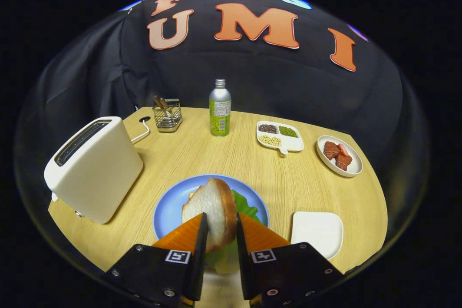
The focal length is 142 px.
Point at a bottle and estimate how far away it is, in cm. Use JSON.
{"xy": [219, 108], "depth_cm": 37.9}
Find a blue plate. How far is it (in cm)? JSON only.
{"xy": [168, 212], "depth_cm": 23.0}
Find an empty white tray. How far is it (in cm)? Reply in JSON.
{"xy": [317, 232], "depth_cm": 20.1}
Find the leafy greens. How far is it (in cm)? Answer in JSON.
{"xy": [246, 206], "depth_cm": 24.4}
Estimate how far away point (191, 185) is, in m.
0.28
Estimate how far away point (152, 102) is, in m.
0.90
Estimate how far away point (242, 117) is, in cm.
56.8
